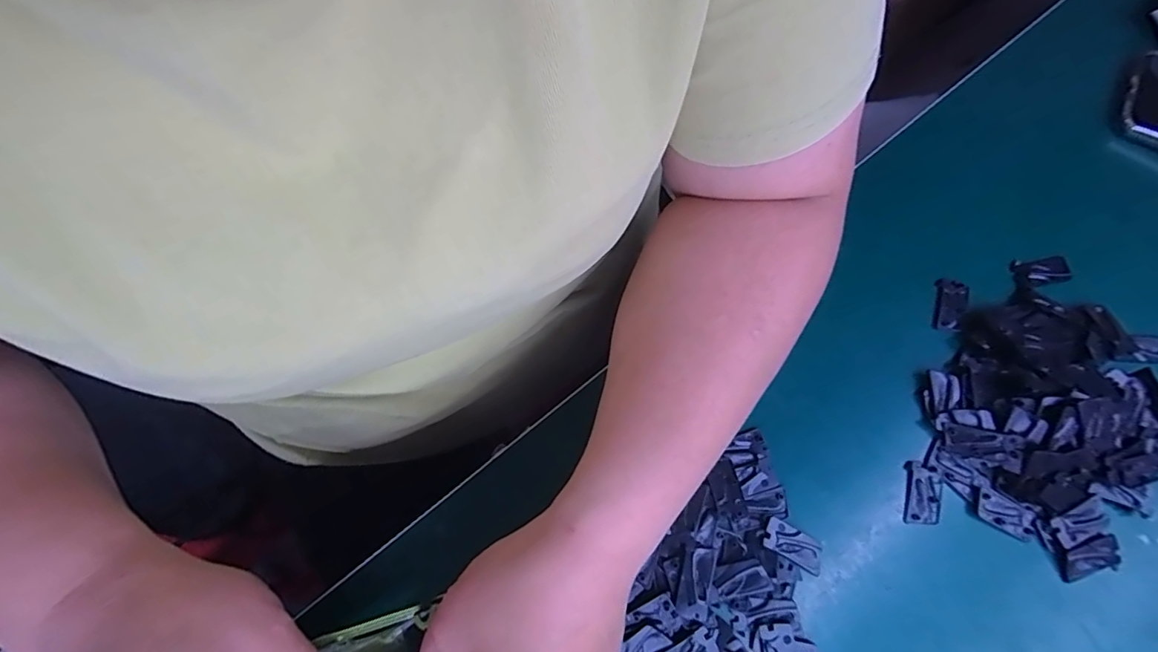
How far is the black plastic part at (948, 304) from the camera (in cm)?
31.4
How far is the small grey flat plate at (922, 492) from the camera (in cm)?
27.9
